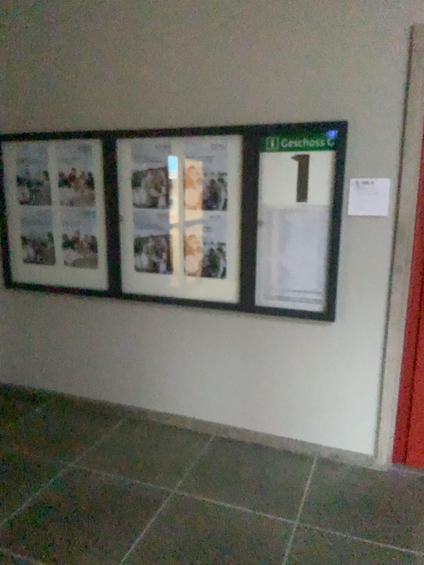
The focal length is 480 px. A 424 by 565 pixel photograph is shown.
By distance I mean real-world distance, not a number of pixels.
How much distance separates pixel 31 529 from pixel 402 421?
6.90 feet

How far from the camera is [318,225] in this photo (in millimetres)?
2770

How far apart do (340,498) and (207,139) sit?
2.18m

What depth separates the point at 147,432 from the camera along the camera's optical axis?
3.19m

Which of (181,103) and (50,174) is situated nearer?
(181,103)

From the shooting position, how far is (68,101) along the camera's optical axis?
3.22m

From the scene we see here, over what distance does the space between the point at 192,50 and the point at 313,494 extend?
8.67 ft

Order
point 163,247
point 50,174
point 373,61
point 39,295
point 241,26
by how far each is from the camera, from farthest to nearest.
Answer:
point 39,295
point 50,174
point 163,247
point 241,26
point 373,61

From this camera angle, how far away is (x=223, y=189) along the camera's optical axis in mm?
2932

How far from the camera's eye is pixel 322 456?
9.59 ft

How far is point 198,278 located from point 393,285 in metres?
1.18

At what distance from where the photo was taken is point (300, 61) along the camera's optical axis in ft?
8.67

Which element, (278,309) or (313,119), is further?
(278,309)

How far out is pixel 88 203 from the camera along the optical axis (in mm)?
3295

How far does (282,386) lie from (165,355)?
833 mm

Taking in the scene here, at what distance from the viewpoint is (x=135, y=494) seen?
2.58 m

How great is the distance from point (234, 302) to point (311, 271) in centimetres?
53

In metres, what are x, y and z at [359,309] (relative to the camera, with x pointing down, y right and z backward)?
(0.19, 0.86, -2.76)

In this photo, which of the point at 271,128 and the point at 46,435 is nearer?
the point at 271,128

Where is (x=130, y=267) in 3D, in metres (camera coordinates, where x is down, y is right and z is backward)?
(-0.06, -0.55, -3.26)

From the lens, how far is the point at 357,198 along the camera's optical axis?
2668 mm

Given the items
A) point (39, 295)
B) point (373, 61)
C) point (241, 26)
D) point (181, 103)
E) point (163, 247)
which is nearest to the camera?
point (373, 61)

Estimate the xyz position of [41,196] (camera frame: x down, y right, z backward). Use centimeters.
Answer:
(-58, -122, -344)
